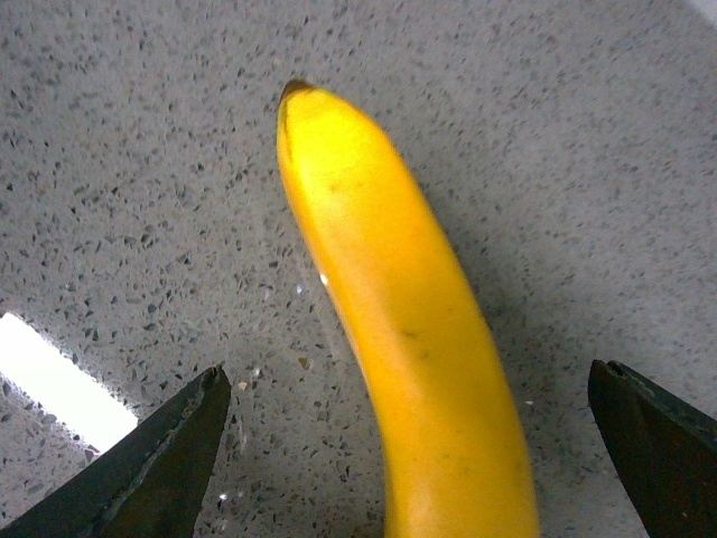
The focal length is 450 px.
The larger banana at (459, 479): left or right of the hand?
right
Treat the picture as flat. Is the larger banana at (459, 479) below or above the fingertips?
below
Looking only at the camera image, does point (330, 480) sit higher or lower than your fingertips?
lower
